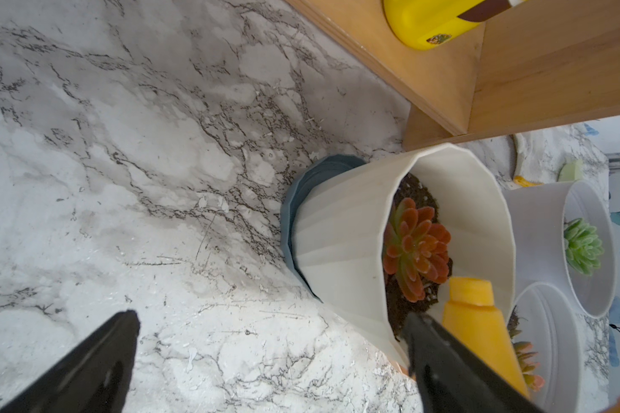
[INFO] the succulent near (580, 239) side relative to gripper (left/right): right
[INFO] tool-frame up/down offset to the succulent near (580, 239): 109 millimeters down
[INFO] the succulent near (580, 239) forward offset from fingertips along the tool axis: 169 millimeters
